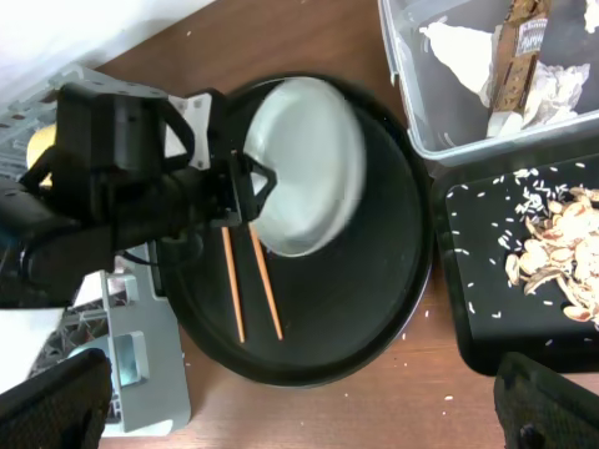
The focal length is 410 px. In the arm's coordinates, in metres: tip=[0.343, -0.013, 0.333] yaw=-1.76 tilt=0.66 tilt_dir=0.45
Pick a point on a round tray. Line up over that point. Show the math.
Round tray: pixel (350, 287)
Going straight down, the gripper lands at: (446, 287)
Gap right in the image: about -0.102 m
Gap up in the image: about -0.003 m
Image right, in the arm's axes = (cos(yaw), sin(yaw)) = (cos(-1.76), sin(-1.76)) = (-0.188, -0.982)
Image up, in the arm's axes = (-sin(yaw), cos(yaw)) = (0.982, -0.188)
Move = gap right * image right + gap up * image up = -0.102 * (-0.188, -0.982) + (-0.003) * (0.982, -0.188) = (0.016, 0.101) m
Target = tip + move = (0.343, -0.013) + (0.016, 0.101) = (0.359, 0.088) m
Length of the move = sqrt(0.016^2 + 0.101^2) = 0.102 m
Lined up already (within 0.02 m)? 0.102 >= 0.02, so no
